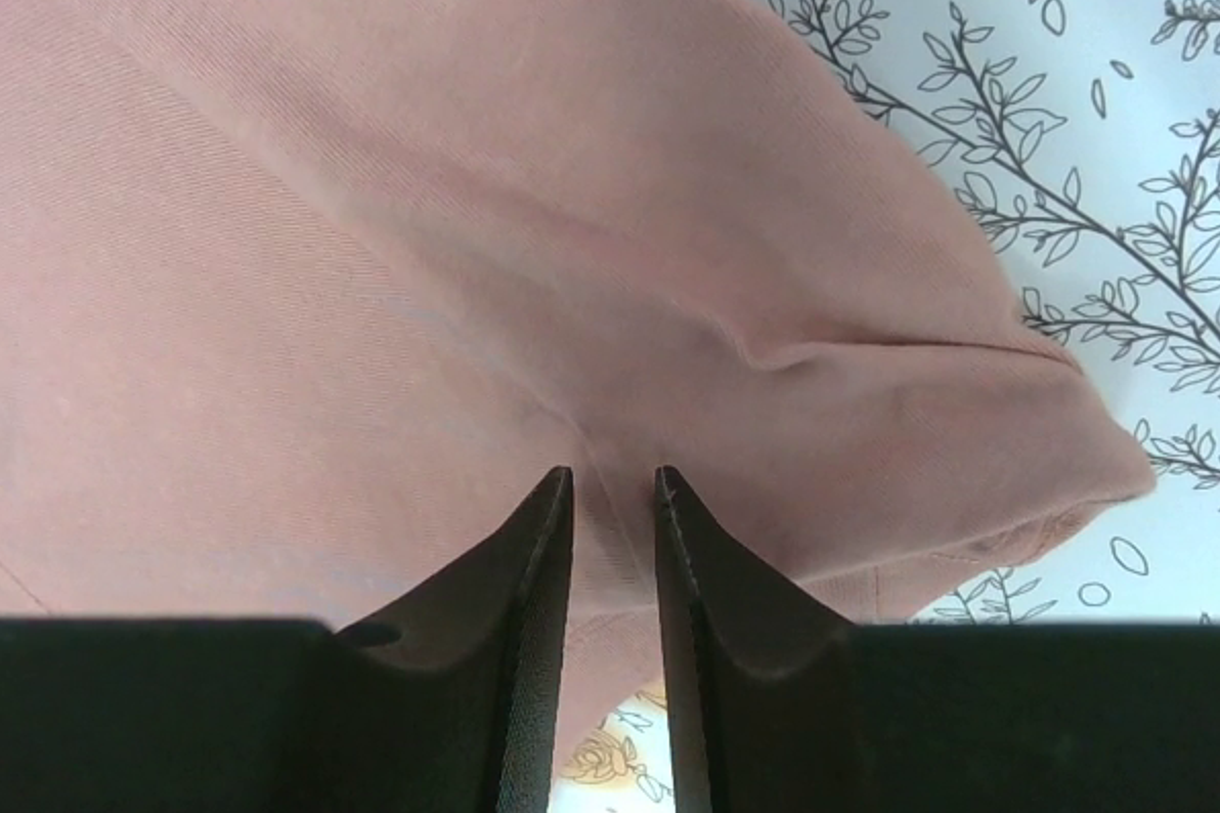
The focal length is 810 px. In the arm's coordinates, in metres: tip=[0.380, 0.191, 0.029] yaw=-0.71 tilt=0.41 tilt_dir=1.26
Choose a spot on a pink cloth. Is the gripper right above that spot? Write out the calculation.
Pink cloth: pixel (387, 201)
Spot straight below the gripper: (617, 465)
Gap right in the picture ≈ -0.039 m
Gap up in the picture ≈ 0.050 m
Picture right, in the arm's axes = (cos(yaw), sin(yaw)) = (cos(-0.71), sin(-0.71)) = (0.758, -0.652)
Picture up, in the arm's axes = (-sin(yaw), cos(yaw)) = (0.652, 0.758)
Move = gap right * picture right + gap up * picture up = -0.039 * (0.758, -0.652) + 0.050 * (0.652, 0.758) = (0.003, 0.063) m
Target = tip + move = (0.380, 0.191) + (0.003, 0.063) = (0.383, 0.254) m
Distance to move = sqrt(0.003^2 + 0.063^2) = 0.063 m
Lined up (within 0.02 m)? 0.063 >= 0.02, so no
